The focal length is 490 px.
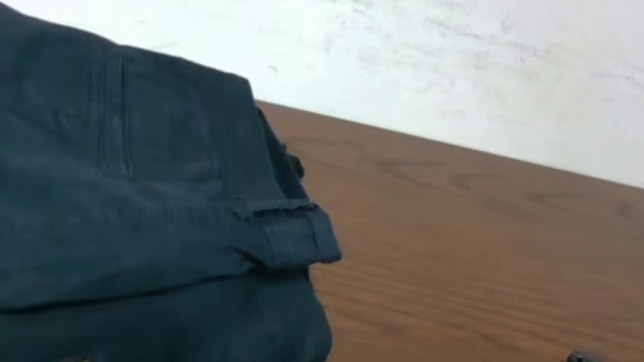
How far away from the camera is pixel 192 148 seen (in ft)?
1.00

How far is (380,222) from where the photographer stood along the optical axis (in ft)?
1.45

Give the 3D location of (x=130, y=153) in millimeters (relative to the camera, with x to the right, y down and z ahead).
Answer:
(-112, -16, 288)

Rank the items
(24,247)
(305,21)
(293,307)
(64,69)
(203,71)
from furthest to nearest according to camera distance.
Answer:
(305,21) > (203,71) > (64,69) > (293,307) > (24,247)

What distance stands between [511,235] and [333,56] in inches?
10.91

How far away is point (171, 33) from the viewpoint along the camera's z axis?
542 millimetres

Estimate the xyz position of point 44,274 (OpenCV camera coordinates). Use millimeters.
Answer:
(-118, 40, 205)

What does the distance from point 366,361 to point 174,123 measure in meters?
0.20

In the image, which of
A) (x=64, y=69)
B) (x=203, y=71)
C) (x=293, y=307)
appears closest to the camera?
(x=293, y=307)

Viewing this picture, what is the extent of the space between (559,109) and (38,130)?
570 millimetres

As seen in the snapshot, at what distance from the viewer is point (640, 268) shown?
504 mm

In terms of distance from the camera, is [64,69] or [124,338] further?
[64,69]

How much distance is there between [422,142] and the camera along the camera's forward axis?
0.63 m

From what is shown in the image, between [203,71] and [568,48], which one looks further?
[568,48]

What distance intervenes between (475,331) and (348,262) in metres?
0.11

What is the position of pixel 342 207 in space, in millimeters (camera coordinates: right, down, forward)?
(20, 25, 447)

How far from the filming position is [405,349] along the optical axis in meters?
0.32

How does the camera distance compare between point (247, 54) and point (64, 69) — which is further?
point (247, 54)

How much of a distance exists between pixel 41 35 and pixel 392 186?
13.06 inches

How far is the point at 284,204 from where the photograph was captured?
0.26 m

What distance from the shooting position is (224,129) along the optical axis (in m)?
0.33

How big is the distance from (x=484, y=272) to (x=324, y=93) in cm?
28.4

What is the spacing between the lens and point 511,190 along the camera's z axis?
579mm
